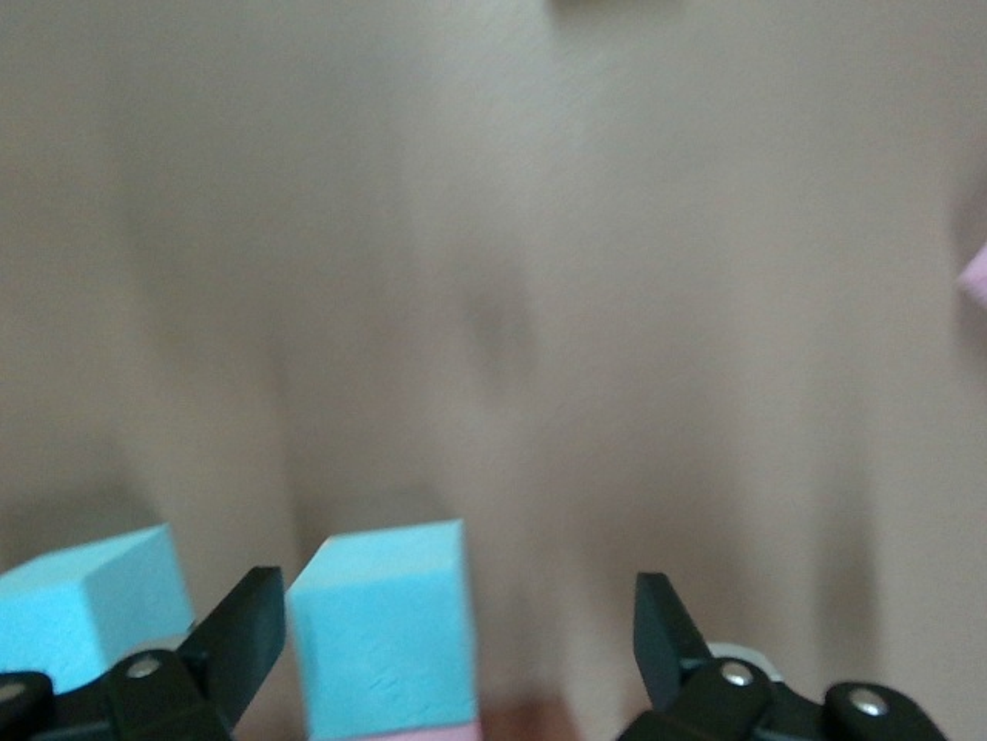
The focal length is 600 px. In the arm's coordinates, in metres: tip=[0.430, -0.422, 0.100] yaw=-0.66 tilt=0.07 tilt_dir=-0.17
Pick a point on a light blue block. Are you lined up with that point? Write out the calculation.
Light blue block: at (378, 605)
Spot straight below the gripper: (461, 501)
Error right in the image ~ -0.030 m
Error up in the image ~ -0.020 m
Image right, in the arm's axes = (cos(yaw), sin(yaw)) = (cos(-0.66), sin(-0.66)) = (0.790, -0.613)
Image up, in the arm's axes = (-sin(yaw), cos(yaw)) = (0.613, 0.790)
Move = error right * image right + error up * image up = -0.030 * (0.790, -0.613) + (-0.020) * (0.613, 0.790) = (-0.036, 0.003) m
Goal = tip + move = (0.430, -0.422) + (-0.036, 0.003) = (0.394, -0.419) m
Distance to move = sqrt((-0.036)**2 + 0.003**2) = 0.036 m
Lined up (within 0.02 m)? 0.036 >= 0.02, so no
